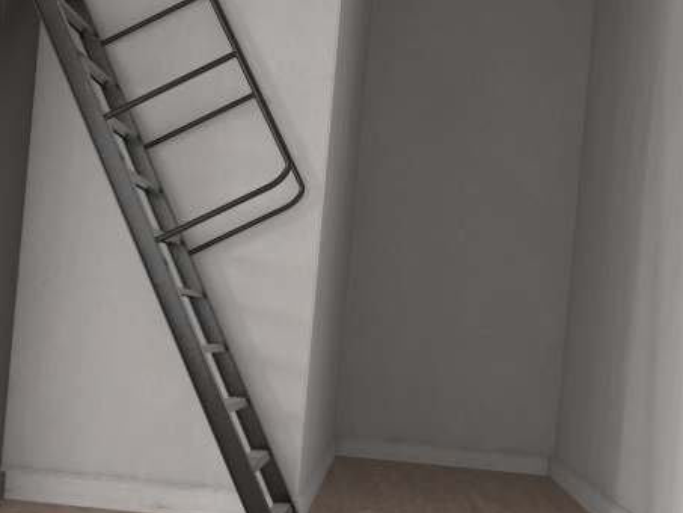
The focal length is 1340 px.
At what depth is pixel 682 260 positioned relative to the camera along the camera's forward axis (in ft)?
18.5

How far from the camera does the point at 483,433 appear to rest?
9.22 meters

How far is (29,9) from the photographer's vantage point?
5669 mm

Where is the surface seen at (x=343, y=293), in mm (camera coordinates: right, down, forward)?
(7, 239, 8606)

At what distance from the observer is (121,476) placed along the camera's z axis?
573cm

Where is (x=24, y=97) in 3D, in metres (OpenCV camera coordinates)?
(-1.35, -0.68, 5.70)

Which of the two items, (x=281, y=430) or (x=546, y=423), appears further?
(x=546, y=423)

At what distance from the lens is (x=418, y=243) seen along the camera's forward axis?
30.6 feet

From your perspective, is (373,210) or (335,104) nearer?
(335,104)

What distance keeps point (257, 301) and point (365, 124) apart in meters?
3.83

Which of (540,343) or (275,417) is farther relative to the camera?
(540,343)

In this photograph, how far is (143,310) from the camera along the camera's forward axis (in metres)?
5.77

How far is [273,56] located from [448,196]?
3.68 meters

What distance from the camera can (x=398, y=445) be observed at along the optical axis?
921 centimetres

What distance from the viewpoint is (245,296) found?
576cm

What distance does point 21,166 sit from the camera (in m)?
5.73

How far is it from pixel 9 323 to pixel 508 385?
14.4 feet

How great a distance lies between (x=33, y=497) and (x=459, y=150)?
4.57m

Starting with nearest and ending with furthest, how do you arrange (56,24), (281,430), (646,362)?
1. (56,24)
2. (281,430)
3. (646,362)

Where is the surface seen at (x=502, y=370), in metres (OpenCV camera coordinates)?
(1.10, 0.79, 9.24)

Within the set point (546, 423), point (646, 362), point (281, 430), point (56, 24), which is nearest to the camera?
point (56, 24)

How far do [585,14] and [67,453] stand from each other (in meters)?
5.24

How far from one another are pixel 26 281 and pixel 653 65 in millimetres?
3257
